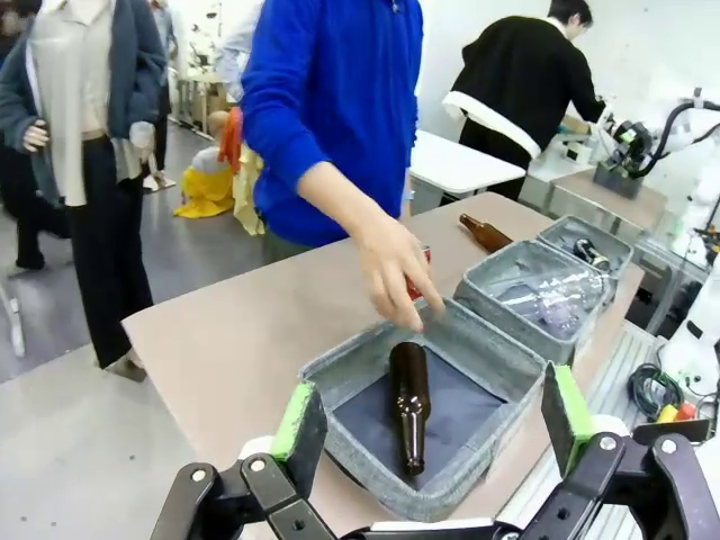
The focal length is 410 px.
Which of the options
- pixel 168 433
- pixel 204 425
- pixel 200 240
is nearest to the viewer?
pixel 204 425

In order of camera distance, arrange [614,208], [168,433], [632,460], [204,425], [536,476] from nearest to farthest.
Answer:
[632,460] → [204,425] → [536,476] → [168,433] → [614,208]

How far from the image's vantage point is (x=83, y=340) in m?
1.521

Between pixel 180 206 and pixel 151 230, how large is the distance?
35.5 centimetres

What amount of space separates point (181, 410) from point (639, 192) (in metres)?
2.798

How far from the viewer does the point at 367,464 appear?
0.388 m

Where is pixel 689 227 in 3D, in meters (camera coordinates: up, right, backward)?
(0.236, 1.609, -1.521)

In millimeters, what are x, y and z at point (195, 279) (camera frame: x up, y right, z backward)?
(-18, -829, -1943)

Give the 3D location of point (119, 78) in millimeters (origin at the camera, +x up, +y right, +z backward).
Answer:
(539, -653, -884)

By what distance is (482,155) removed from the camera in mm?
1742

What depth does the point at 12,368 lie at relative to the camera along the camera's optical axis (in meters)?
1.285

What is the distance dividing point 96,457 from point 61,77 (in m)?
1.198

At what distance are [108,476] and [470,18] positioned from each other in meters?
3.417

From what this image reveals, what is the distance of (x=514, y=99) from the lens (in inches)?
61.62

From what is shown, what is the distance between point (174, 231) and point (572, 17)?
2.461 m

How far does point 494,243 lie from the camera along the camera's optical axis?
0.936m

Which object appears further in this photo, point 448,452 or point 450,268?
point 450,268

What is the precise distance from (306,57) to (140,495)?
1308 millimetres

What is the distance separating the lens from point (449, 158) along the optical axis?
5.328 feet

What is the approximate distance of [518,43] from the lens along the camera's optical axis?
1475 millimetres

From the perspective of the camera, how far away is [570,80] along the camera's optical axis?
1464mm

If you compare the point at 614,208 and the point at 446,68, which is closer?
the point at 614,208

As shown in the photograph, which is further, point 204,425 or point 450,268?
point 450,268
